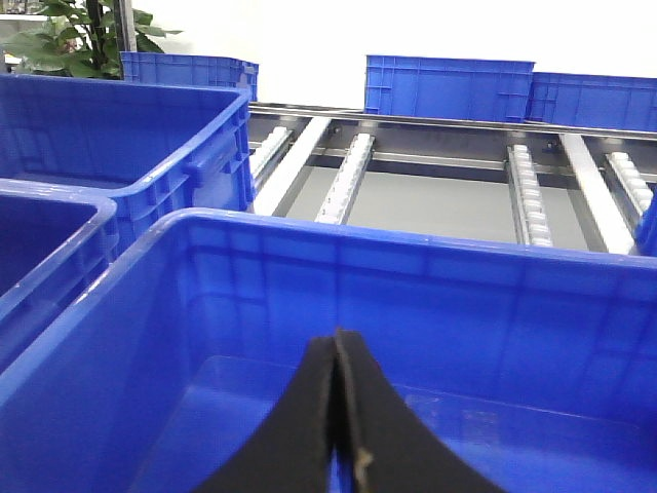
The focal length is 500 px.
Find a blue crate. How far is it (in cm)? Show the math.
Location: (434, 87)
Edges: (367, 85), (528, 92)
Span in pixels = √((528 − 367)² + (92 − 85)²) = 161 px
Real span ≈ 41.8 cm
Depth = focal length × real span / span in pixels = 500 × 41.8 / 161 = 129.8 cm
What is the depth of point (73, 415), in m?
0.311
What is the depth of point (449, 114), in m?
1.370
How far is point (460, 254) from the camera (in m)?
0.375
